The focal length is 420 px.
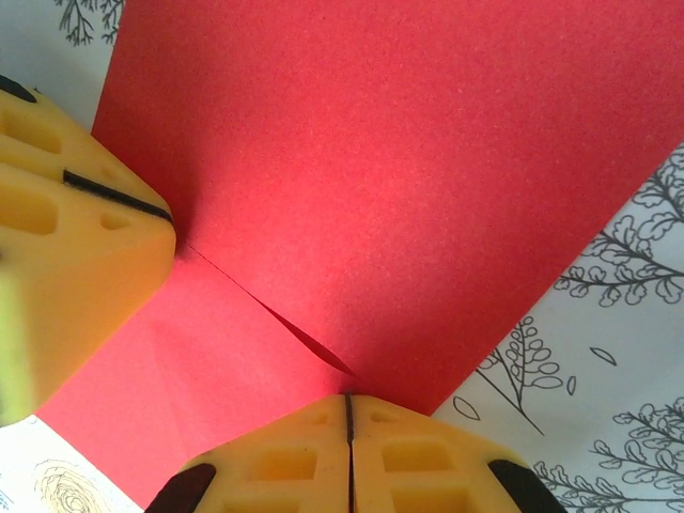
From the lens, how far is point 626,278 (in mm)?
68

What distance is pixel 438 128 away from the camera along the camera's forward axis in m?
0.070

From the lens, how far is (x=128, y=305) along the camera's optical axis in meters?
0.081

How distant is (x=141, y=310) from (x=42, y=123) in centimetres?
4.6

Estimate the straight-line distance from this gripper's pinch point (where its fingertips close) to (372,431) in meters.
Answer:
0.022

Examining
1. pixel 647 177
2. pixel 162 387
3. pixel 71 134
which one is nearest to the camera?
pixel 647 177

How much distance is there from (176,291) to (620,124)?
9.3cm

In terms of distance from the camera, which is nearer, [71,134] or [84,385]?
[71,134]

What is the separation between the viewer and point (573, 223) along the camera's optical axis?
68mm

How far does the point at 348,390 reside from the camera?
0.297 ft

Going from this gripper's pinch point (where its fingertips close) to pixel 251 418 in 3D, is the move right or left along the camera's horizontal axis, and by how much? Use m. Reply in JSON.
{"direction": "left", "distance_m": 0.024}

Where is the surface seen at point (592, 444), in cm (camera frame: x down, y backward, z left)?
(3.5, -7.8, -4.7)

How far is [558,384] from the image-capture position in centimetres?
7.6

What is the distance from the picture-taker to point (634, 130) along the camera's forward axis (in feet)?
0.202

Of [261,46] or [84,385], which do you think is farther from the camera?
[84,385]

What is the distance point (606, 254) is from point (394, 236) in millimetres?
35

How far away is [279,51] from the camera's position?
75 millimetres

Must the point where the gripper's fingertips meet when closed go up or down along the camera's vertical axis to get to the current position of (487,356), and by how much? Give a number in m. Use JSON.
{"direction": "up", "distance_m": 0.017}

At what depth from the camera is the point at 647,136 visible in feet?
0.201

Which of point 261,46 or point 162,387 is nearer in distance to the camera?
point 261,46

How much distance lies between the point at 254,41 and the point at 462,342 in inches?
2.67

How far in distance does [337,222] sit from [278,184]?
14mm

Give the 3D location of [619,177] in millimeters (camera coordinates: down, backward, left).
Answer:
(-12, -64, -42)

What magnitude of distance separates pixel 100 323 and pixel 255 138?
45 millimetres

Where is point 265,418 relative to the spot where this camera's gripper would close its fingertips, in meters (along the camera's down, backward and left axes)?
(0.004, -0.008, 0.020)

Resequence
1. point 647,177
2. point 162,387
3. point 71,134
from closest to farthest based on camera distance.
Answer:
point 647,177 → point 71,134 → point 162,387

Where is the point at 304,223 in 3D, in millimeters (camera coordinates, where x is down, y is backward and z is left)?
(-6, -83, 8)
